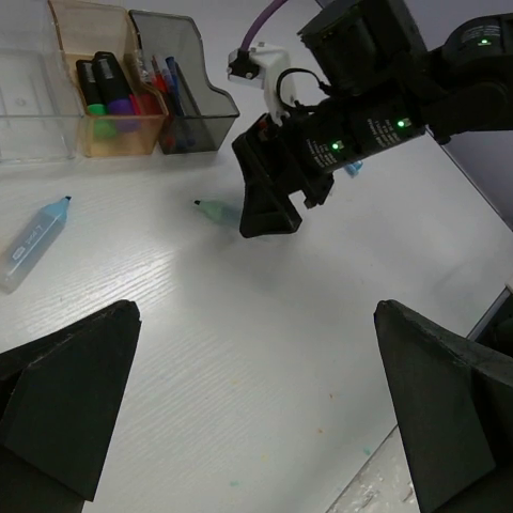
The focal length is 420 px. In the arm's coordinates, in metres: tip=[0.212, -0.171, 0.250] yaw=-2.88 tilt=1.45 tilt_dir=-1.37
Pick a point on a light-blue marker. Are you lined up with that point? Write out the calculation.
Light-blue marker: pixel (11, 267)
Where the gripper would land if lowered straight down: (144, 426)
Gap right in the picture ≈ -0.127 m
Gap up in the picture ≈ 0.112 m
Picture right, in the arm's axes = (cos(yaw), sin(yaw)) = (cos(-2.88), sin(-2.88)) = (-0.966, -0.259)
Picture up, in the arm's axes = (-sin(yaw), cos(yaw)) = (0.259, -0.966)
Move = gap right × picture right + gap up × picture up = -0.127 × (-0.966, -0.259) + 0.112 × (0.259, -0.966) = (0.152, -0.075) m
New position = tip + move = (0.212, -0.171) + (0.152, -0.075) = (0.364, -0.246) m
Distance to move = √(0.152² + (-0.075)²) = 0.169 m
Lined up (within 0.02 m)? 0.169 ≥ 0.02, so no
